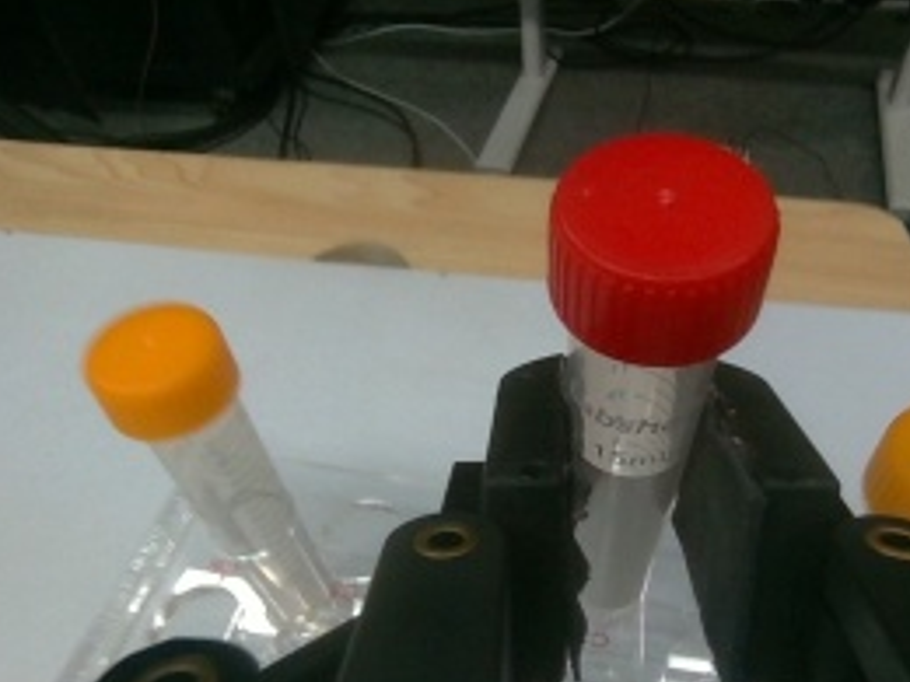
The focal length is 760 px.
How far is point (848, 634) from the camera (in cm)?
6.6
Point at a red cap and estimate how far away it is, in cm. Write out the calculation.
Position in the image: (663, 232)
Opposite edges: (665, 134), (665, 365)
Span in the image = 365 − 134 = 231 px
Real span ≈ 2.1 cm
Distance from the camera = focal length × real span / span in the image = 760 × 2.1 / 231 = 6.9 cm
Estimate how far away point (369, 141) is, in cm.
154.9
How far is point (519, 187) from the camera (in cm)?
38.0
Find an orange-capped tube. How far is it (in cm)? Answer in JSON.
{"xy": [159, 361], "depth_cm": 11.5}
